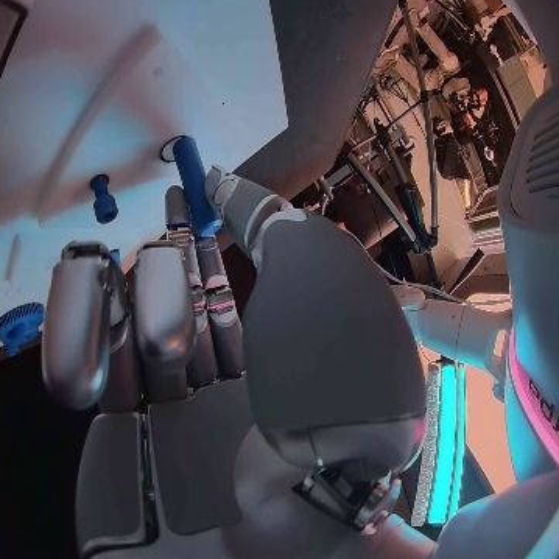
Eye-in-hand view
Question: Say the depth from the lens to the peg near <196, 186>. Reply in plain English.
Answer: The camera is separated from the peg near <196, 186> by 0.116 m.

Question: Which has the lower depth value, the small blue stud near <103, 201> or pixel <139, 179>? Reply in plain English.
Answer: Between the small blue stud near <103, 201> and pixel <139, 179>, the one that comes first in depth is the small blue stud near <103, 201>.

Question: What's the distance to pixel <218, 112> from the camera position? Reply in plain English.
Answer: Judging by eye, pixel <218, 112> is 0.118 m from the camera.

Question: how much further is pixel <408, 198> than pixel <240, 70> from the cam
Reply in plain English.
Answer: The range offset of pixel <408, 198> beyond pixel <240, 70> is 0.476 m.

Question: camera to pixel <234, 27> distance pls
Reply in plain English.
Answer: In camera coordinates, pixel <234, 27> has a depth of 0.070 m.

